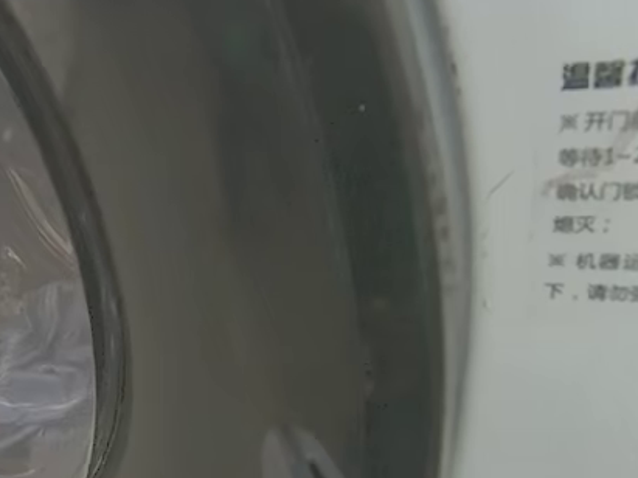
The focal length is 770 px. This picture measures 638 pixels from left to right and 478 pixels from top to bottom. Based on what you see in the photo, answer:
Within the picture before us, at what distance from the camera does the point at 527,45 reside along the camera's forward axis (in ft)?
0.503

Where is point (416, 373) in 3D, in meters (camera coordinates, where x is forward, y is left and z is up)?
(0.152, -0.018, -0.026)

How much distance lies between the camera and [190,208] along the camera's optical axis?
146 mm

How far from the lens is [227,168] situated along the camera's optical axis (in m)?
0.141

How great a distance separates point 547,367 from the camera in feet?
0.556

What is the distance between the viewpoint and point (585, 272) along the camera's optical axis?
0.162 metres

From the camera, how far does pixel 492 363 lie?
17.3 cm

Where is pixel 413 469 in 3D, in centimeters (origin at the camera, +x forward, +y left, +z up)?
(15.9, -1.9, -4.7)

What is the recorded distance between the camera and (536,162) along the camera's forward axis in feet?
0.521

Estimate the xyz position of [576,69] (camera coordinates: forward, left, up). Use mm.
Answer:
(152, -43, 29)

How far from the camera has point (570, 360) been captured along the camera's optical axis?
16.8 cm

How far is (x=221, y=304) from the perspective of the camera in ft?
0.497
